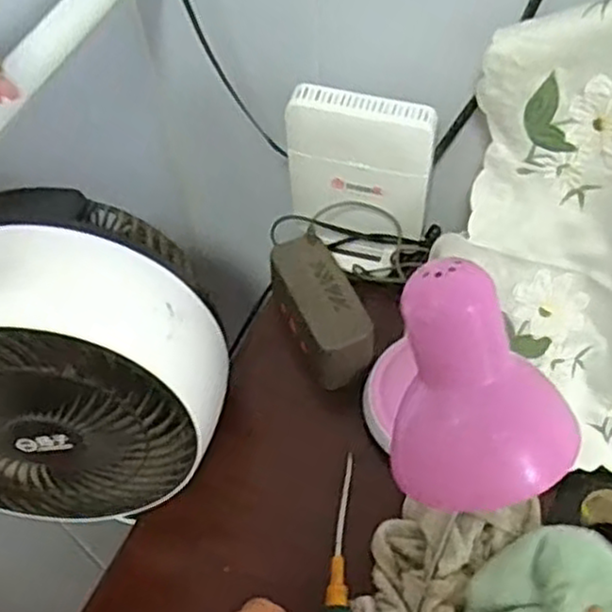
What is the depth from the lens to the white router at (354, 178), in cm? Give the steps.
Edges: (353, 92), (353, 272)
Physical size parallel to the image plane ≈ 16.5 cm
Apparent size = 272 - 92 = 180 px
Focal length ≈ 740 px
Depth = focal length · physical size / apparent size = 740 · 16.5 / 180 = 67.8 cm
